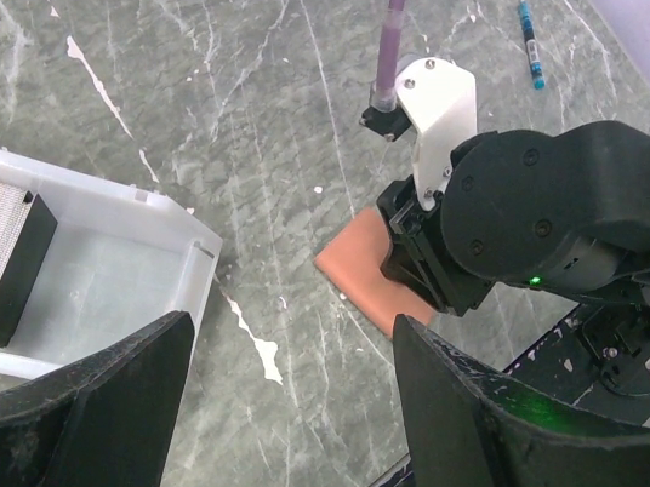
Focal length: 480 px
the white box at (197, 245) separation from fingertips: 0.20 m.
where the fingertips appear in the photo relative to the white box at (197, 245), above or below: Below.
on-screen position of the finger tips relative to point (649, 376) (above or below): Above.
